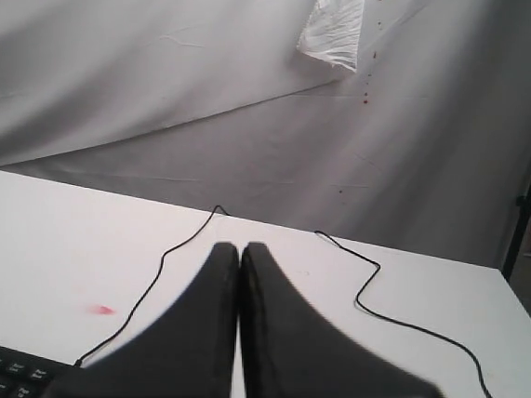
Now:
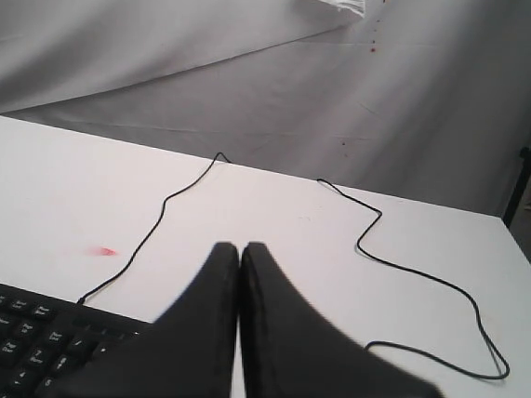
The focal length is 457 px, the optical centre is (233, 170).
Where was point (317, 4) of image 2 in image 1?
[311, 60]
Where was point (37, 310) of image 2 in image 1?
[34, 373]
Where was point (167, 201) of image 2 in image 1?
[166, 255]
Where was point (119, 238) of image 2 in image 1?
[117, 296]
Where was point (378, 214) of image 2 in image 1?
[377, 267]
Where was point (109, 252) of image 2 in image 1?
[107, 311]
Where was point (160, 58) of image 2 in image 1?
[160, 111]
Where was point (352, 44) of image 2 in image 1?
[346, 97]
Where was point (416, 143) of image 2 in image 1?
[412, 192]
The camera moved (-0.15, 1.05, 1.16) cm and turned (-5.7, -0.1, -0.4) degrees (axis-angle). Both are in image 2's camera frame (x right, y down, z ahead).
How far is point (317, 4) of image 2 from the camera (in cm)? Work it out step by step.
Same point in image 1: (311, 60)
Lens distortion: small
With the camera's turn undone = (311, 60) rotated by (5.7, 0.1, 0.4) degrees = (315, 11)
Disparity in y = 11 − 4 = 7 px, too small to triangulate
Depth ≈ 106.6 cm
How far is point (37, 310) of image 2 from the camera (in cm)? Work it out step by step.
Same point in image 1: (34, 373)
Lens distortion: small
With the camera's turn undone = (34, 373) rotated by (5.7, 0.1, 0.4) degrees = (41, 319)
Disparity in y = 319 − 310 = 9 px, too small to triangulate
Depth ≈ 35.4 cm
